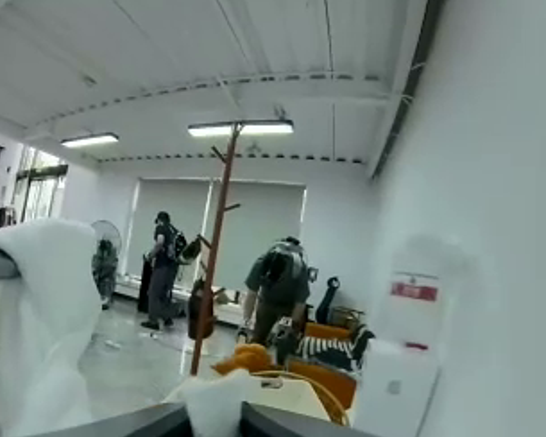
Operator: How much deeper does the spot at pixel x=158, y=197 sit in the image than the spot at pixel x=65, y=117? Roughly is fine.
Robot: 1.4 m
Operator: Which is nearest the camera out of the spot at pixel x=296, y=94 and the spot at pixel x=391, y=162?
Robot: The spot at pixel x=296, y=94
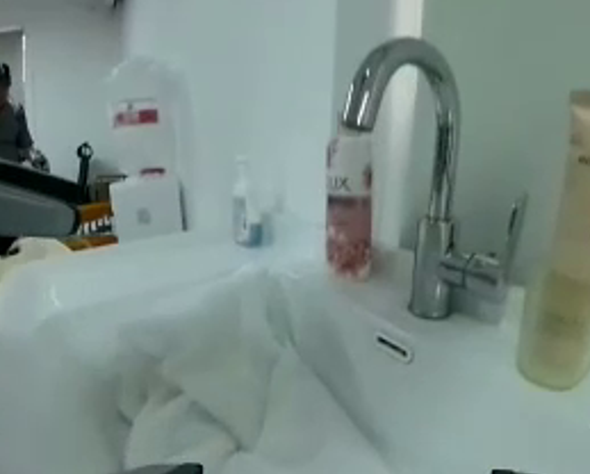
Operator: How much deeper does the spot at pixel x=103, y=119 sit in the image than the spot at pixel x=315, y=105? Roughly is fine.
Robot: 3.0 m
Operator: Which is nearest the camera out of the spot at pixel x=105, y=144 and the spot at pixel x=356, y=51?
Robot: The spot at pixel x=356, y=51
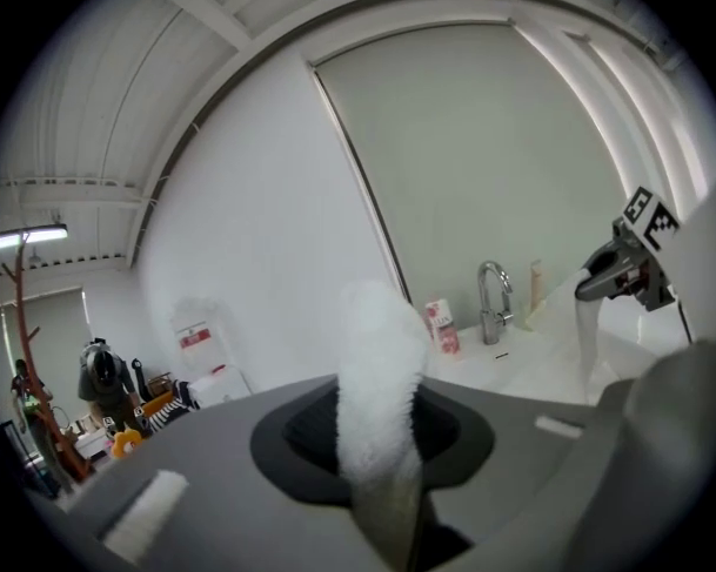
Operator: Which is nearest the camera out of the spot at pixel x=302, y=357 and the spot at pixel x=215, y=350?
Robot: The spot at pixel x=302, y=357
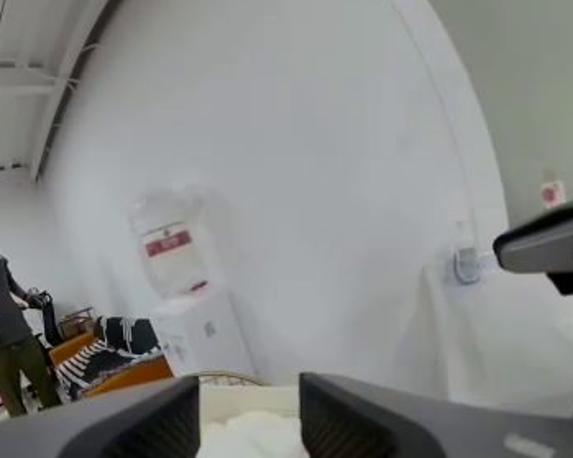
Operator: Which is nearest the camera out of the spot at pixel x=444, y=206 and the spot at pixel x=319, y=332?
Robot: The spot at pixel x=444, y=206
